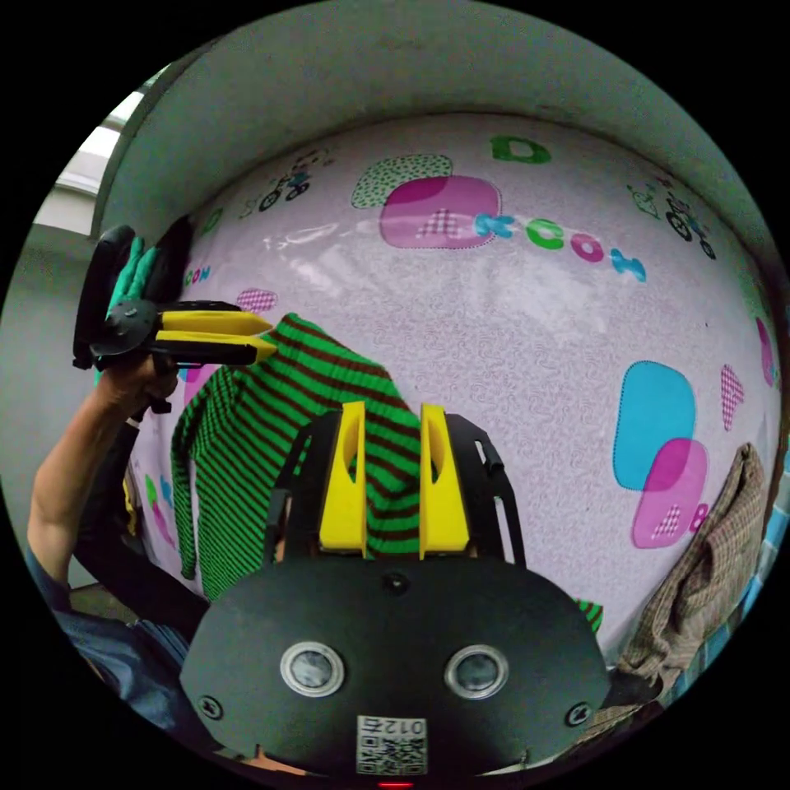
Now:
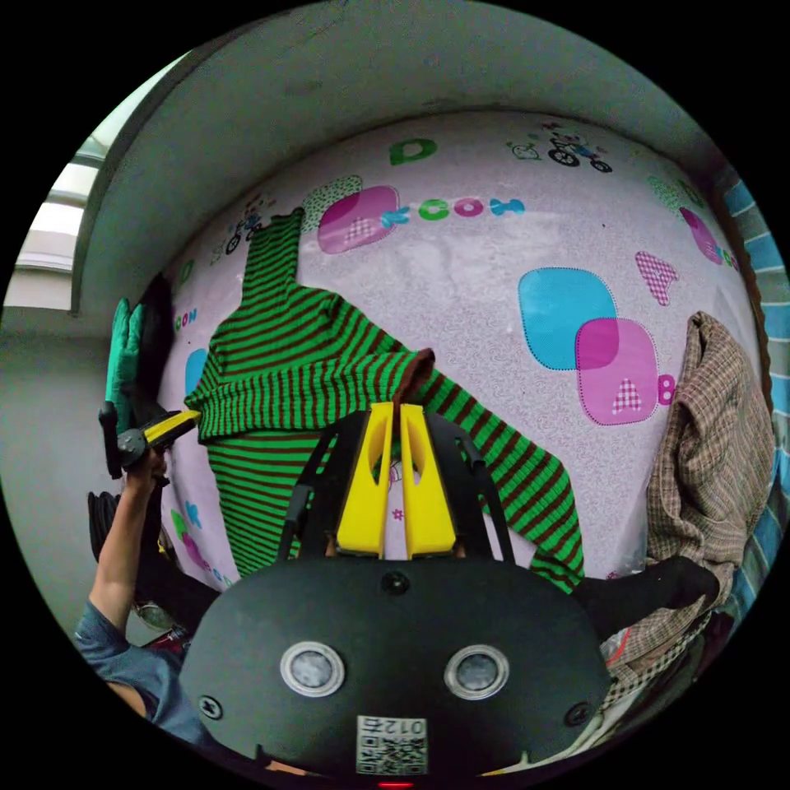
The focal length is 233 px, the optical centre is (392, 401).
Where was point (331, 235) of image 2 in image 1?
[399, 221]
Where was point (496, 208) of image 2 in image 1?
[617, 262]
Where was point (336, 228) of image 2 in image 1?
[409, 213]
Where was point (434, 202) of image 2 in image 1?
[547, 224]
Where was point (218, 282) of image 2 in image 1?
[242, 241]
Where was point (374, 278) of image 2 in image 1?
[451, 301]
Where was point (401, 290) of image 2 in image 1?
[486, 333]
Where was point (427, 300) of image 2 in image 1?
[517, 360]
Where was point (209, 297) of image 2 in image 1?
[227, 258]
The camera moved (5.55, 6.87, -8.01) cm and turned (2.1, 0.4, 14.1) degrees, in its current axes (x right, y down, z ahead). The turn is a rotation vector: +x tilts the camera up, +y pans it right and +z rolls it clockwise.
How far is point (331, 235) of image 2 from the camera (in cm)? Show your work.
In image 1: (399, 221)
Lens distortion: too large to triangulate
Estimated depth ~ 31.1 cm
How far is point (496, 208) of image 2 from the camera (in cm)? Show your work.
In image 1: (617, 262)
Lens distortion: too large to triangulate
Estimated depth ~ 24.0 cm
